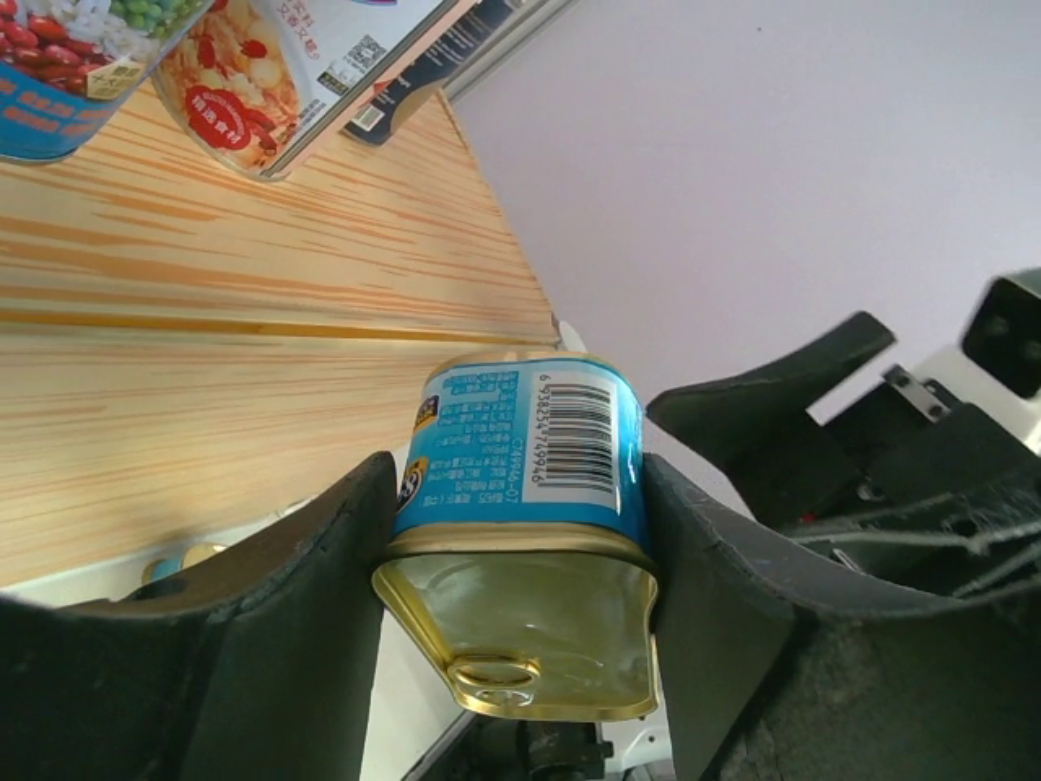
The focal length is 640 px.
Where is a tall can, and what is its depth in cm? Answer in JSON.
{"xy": [74, 56], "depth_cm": 14.7}
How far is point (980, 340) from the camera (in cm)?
26.5
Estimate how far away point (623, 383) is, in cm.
13.8
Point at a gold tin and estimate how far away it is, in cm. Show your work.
Position in the image: (529, 614)
Opposite edges: (397, 619), (648, 619)
Size in the image = 648 - 397 = 251 px
True size: about 5.1 cm
Depth = focal length * true size / size in the image = 640 * 5.1 / 251 = 13.0 cm
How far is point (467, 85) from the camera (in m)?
0.891
